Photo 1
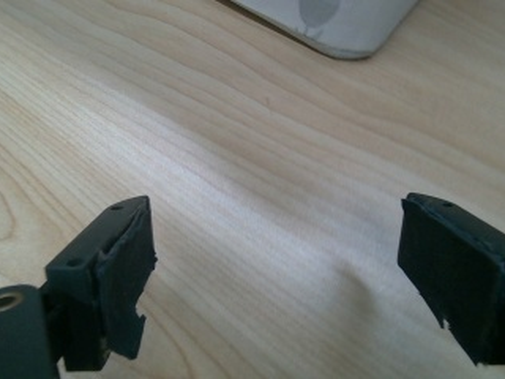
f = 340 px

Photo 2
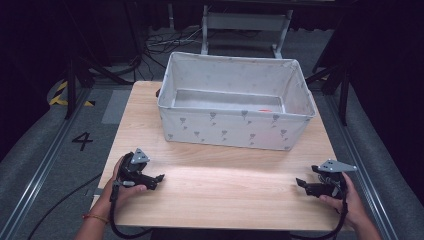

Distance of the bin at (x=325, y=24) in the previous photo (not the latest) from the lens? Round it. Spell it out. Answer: Six inches.
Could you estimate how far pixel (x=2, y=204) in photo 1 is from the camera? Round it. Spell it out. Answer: Five inches.
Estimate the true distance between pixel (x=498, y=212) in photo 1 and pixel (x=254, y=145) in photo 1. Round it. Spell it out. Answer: Four inches.
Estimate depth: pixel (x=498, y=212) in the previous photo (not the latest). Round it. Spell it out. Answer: Five inches.
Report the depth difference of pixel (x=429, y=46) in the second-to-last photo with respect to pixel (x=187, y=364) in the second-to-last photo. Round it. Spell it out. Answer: Three inches.
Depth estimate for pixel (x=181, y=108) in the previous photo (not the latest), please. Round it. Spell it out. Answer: Six inches.
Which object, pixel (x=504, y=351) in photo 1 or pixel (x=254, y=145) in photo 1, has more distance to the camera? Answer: Pixel (x=254, y=145) in photo 1.
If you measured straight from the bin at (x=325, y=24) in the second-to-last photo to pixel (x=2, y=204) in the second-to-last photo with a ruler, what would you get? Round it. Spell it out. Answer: Six inches.
